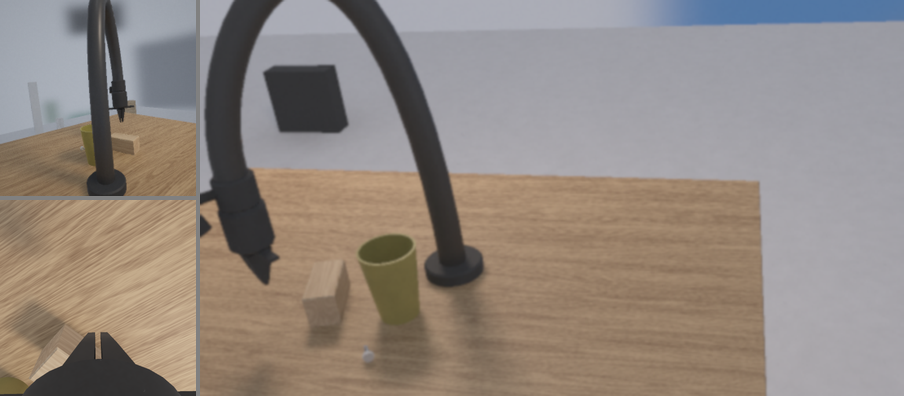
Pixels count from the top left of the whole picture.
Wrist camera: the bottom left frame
Depth reading at pixel column 57, row 344?
Around 168 mm
Depth reading at pixel column 152, row 202?
Around 173 mm
Depth reading at pixel column 175, row 307?
Around 204 mm
Depth reading at pixel column 3, row 352?
Around 219 mm
Depth reading at pixel column 91, row 303?
Around 201 mm
Depth reading at pixel column 19, row 389?
Around 218 mm
For this image, determine the depth of pixel column 53, row 343.
Around 187 mm
Between pixel column 57, row 344 and pixel column 152, row 202, how far is it?
Around 154 mm
